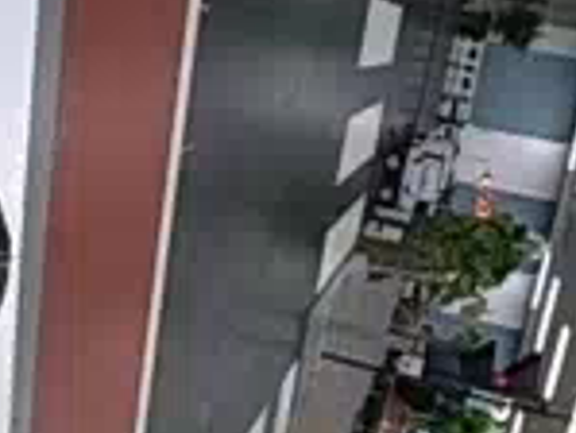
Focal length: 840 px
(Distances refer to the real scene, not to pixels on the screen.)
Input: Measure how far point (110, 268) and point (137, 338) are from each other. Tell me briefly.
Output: About 0.49 meters.
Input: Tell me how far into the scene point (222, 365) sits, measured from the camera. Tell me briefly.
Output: Close to 4.52 meters.
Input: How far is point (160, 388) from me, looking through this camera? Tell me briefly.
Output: Looks like 3.63 meters.
